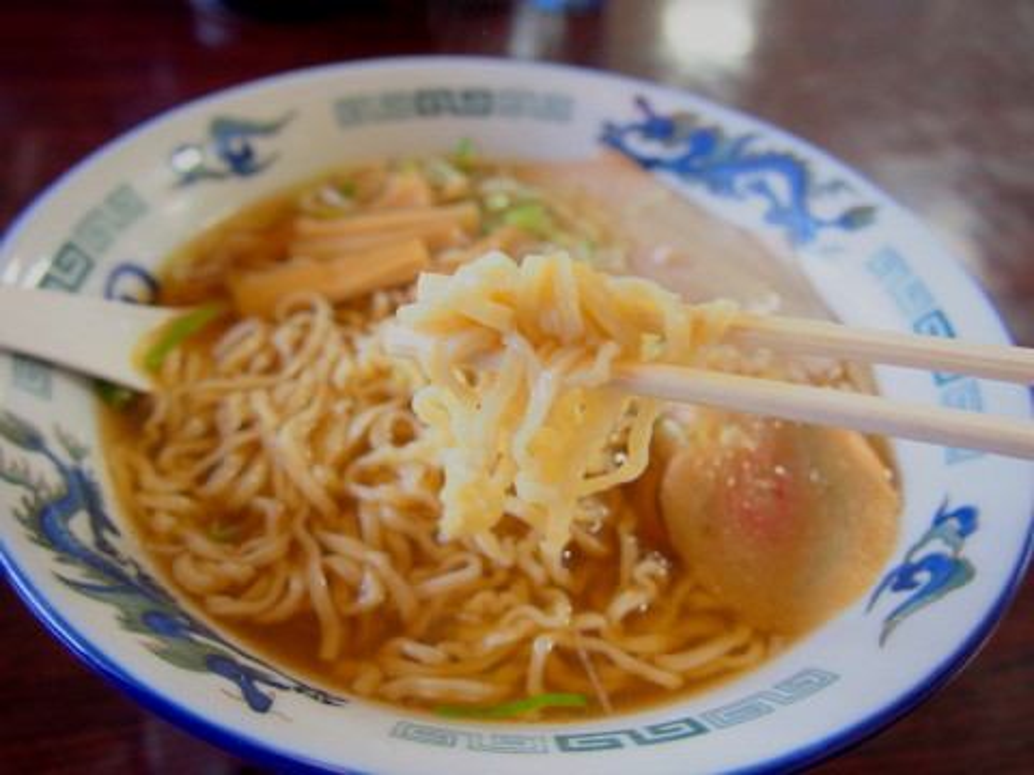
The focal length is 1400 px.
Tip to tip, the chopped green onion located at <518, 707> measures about 0.028 m.
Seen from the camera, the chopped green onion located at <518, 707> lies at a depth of 0.260 m.
